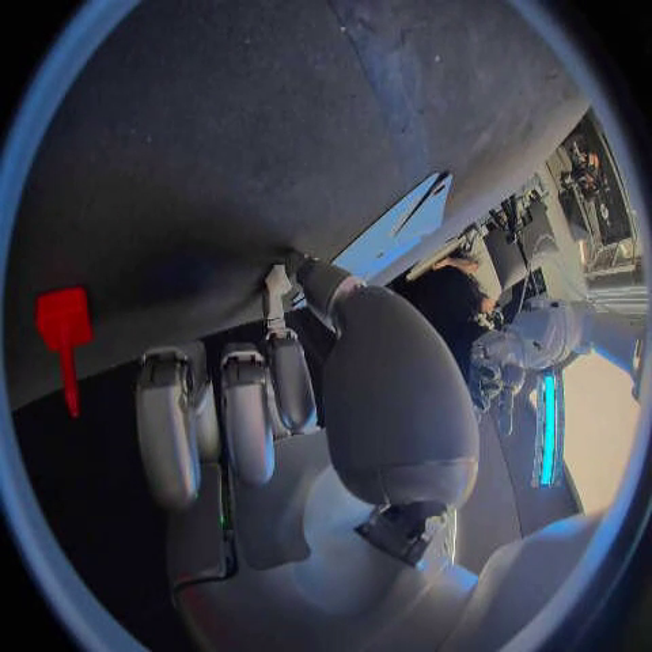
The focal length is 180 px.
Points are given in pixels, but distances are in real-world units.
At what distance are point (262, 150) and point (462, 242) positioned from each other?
157.4 centimetres

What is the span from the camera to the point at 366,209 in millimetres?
122

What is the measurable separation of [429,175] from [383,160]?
0.211 feet

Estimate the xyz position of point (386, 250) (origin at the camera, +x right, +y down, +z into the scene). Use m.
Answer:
(0.093, -0.085, 0.243)

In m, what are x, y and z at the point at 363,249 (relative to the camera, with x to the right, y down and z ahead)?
(0.047, -0.067, 0.193)

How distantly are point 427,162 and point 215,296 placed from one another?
166 mm

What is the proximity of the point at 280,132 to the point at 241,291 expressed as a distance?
0.327 feet

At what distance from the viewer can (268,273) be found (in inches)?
5.21

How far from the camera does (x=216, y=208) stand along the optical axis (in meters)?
0.060

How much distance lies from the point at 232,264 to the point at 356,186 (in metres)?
0.081

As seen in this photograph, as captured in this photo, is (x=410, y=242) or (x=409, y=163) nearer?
(x=409, y=163)

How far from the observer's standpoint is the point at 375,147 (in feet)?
0.236

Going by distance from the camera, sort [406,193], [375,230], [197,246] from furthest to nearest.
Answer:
[375,230]
[406,193]
[197,246]

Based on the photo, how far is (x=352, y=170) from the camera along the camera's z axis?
8.1 cm

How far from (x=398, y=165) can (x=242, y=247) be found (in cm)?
10.0

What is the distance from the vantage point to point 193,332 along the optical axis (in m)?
0.134

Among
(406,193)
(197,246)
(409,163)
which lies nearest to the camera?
(197,246)

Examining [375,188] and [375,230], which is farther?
[375,230]

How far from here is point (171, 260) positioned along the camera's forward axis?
65 mm

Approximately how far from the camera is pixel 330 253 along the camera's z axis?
0.520 ft

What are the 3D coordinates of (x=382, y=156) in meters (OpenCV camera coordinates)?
(0.033, -0.072, 0.079)

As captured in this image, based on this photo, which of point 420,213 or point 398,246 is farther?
point 398,246

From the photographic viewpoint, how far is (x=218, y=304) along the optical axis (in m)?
0.125
